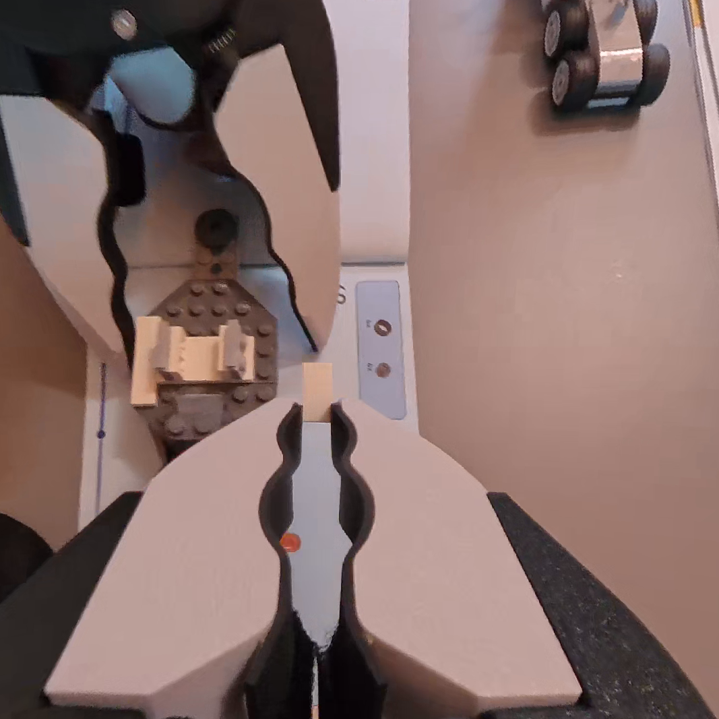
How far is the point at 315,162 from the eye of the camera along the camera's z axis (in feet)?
0.571

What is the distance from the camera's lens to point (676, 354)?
0.218 metres

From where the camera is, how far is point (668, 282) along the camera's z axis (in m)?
0.229

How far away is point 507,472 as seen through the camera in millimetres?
200

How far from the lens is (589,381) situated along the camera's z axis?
0.213 metres

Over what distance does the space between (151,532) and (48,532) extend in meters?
0.137

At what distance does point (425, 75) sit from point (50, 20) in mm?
157

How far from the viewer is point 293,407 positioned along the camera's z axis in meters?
0.119

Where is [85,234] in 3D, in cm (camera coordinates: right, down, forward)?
(-8.6, -3.6, 17.0)

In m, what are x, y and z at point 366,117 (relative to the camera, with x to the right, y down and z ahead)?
(0.001, -0.098, 0.249)

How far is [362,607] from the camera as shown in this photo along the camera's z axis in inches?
2.77

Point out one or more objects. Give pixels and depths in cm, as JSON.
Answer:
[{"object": "tan tile", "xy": [317, 386], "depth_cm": 14.7}, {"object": "lego model", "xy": [200, 352], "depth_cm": 18.2}, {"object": "instruction sheet", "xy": [379, 184], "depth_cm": 23.7}]

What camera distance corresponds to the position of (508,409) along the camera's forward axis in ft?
0.683
